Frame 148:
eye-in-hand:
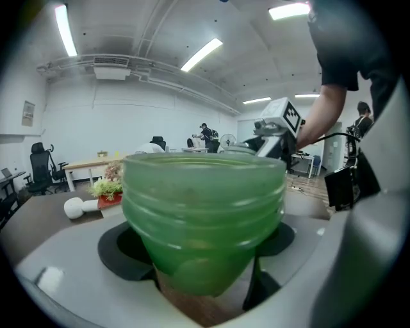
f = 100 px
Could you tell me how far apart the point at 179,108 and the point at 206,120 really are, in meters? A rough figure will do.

~1.4 m

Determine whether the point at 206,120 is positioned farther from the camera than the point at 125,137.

yes

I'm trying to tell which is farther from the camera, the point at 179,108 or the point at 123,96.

the point at 179,108

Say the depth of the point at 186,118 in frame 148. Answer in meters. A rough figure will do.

~3.6 m

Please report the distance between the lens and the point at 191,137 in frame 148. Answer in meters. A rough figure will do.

~3.9 m

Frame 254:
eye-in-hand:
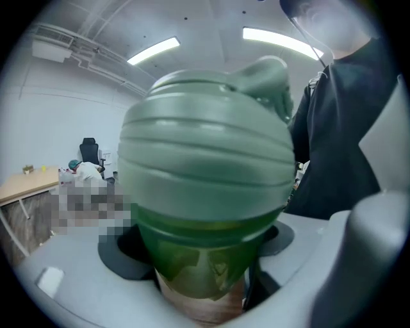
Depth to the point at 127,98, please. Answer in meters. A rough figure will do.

~2.4 m

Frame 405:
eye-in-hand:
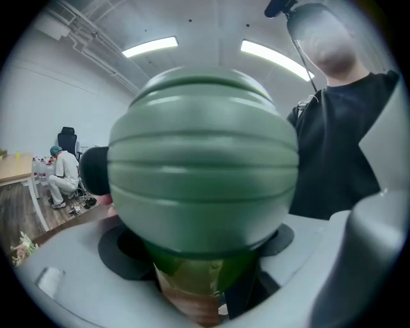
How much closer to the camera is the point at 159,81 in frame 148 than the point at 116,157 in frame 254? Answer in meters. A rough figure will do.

0.4 m

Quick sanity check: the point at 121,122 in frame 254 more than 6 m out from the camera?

no

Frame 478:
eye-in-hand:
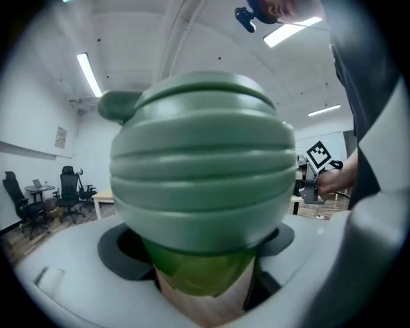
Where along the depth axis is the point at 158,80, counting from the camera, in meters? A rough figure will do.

~1.9 m

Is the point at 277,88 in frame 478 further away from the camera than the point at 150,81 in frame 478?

yes

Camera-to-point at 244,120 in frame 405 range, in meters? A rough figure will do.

~0.1 m

